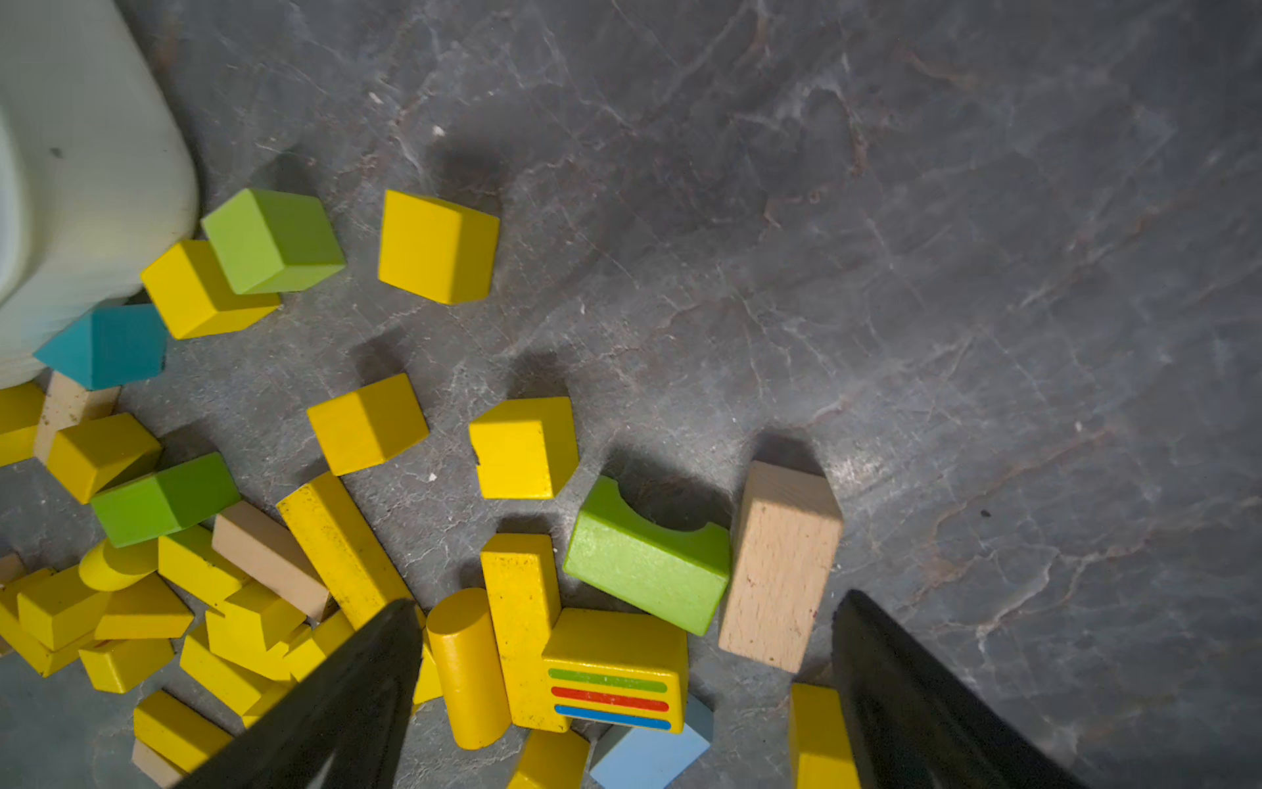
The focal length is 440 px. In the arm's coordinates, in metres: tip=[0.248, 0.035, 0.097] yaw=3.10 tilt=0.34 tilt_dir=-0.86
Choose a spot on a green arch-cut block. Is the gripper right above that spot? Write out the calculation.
Green arch-cut block: at (645, 556)
Where the gripper would land: (676, 465)
Error right in the image ≈ -0.006 m
Error up in the image ≈ -0.022 m
Image right, in the arm's axes = (cos(yaw), sin(yaw)) = (cos(3.10), sin(3.10)) = (-0.999, 0.042)
Image up, in the arm's axes = (-sin(yaw), cos(yaw)) = (-0.042, -0.999)
Move = error right × image right + error up × image up = -0.006 × (-0.999, 0.042) + (-0.022) × (-0.042, -0.999) = (0.007, 0.022) m
Goal = tip + move = (0.248, 0.035) + (0.007, 0.022) = (0.255, 0.057) m
Distance to move = √(0.007² + 0.022²) = 0.023 m
Lined up (within 0.02 m)? 0.023 ≥ 0.02, so no
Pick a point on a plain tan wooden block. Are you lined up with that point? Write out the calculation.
Plain tan wooden block: at (779, 567)
Where the gripper would land: (676, 465)
Error right in the image ≈ 0.040 m
Error up in the image ≈ -0.018 m
Image right, in the arm's axes = (cos(yaw), sin(yaw)) = (cos(3.10), sin(3.10)) = (-0.999, 0.042)
Image up, in the arm's axes = (-sin(yaw), cos(yaw)) = (-0.042, -0.999)
Move = error right × image right + error up × image up = 0.040 × (-0.999, 0.042) + (-0.018) × (-0.042, -0.999) = (-0.039, 0.020) m
Goal = tip + move = (0.248, 0.035) + (-0.039, 0.020) = (0.209, 0.055) m
Distance to move = √((-0.039)² + 0.020²) = 0.044 m
Lined up (within 0.02 m)? 0.044 ≥ 0.02, so no
